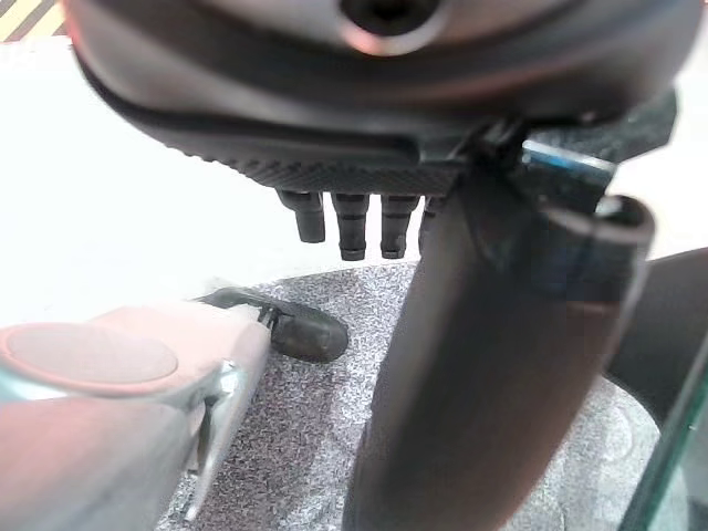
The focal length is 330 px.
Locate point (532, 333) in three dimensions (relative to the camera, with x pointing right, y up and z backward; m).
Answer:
(0.026, -0.009, -0.054)

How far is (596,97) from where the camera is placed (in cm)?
5.1

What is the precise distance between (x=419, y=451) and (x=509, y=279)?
41mm

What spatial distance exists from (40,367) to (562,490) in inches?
26.02

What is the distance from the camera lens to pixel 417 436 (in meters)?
0.07

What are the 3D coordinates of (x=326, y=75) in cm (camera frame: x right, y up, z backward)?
(-0.7, 3.0, -5.0)

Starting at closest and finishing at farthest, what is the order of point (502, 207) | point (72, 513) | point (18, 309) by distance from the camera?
point (502, 207) → point (72, 513) → point (18, 309)

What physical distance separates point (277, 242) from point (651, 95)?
46.3 centimetres

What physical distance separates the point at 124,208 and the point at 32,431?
42.4cm

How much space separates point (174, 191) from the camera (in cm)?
45.7

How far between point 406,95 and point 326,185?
38 mm

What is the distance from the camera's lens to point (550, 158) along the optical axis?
0.183ft

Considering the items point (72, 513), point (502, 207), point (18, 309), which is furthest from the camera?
point (18, 309)

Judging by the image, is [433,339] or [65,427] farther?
[65,427]

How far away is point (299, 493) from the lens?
45.3cm

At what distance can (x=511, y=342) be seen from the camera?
0.06 meters

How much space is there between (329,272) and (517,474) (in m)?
0.43

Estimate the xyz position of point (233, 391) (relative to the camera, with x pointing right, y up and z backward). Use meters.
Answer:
(-0.085, -0.070, -0.208)

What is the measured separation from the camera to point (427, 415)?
6.6 cm

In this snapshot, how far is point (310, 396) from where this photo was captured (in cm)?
46.9

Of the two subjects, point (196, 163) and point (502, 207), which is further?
point (196, 163)

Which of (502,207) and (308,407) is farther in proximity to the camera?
(308,407)

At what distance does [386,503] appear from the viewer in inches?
3.14
